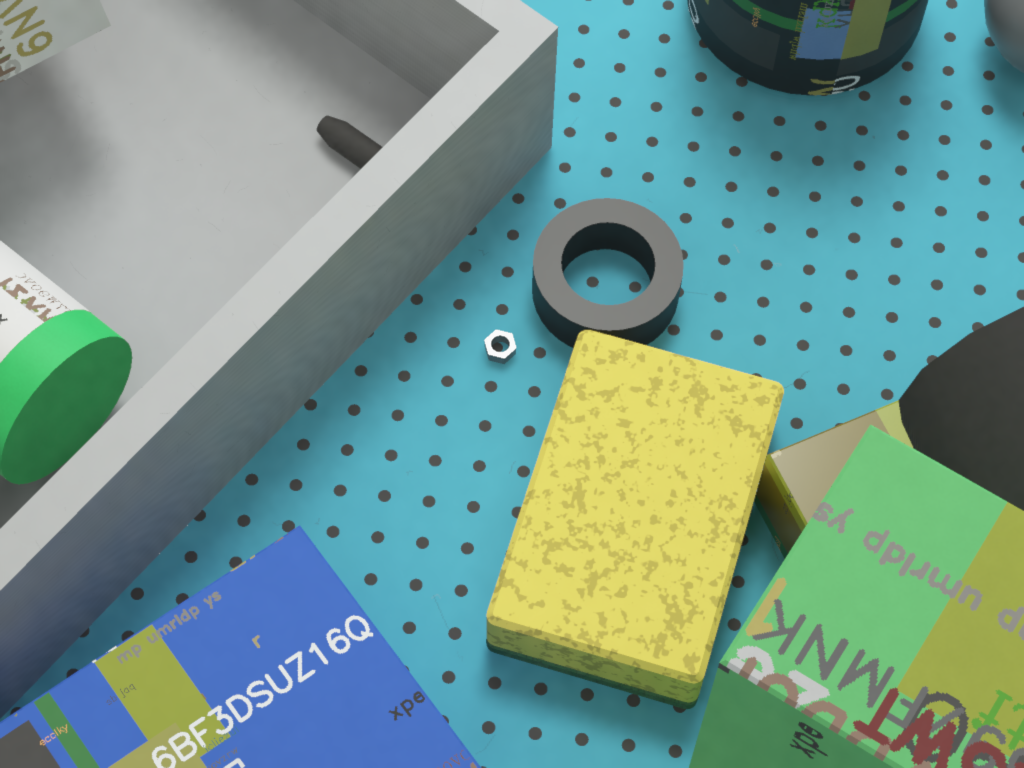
Q: Q: distance between the spot at pixel <919, 611> and the sponge seen at <634, 519>?
Options: 2.8 inches | 12.0 inches | 5.8 inches | 24.8 inches
A: 12.0 inches
Q: What distance separates the sponge seen at <634, 519> from the camera?
Options: 41.1 inches | 28.6 inches
A: 28.6 inches
Q: How far does the nut seen at <500, 338> lie from the point of view of this shot?
Options: 13.9 inches | 30.9 inches | 20.7 inches | 46.0 inches
A: 30.9 inches
Q: What's the depth of the spot at pixel <71, 61> in this frame?
Options: 32.7 inches | 47.7 inches | 69.8 inches | 22.4 inches
A: 32.7 inches
Q: What is the distance between the camera and the spot at pixel <87, 532>?
Options: 27.2 inches | 49.2 inches
A: 27.2 inches
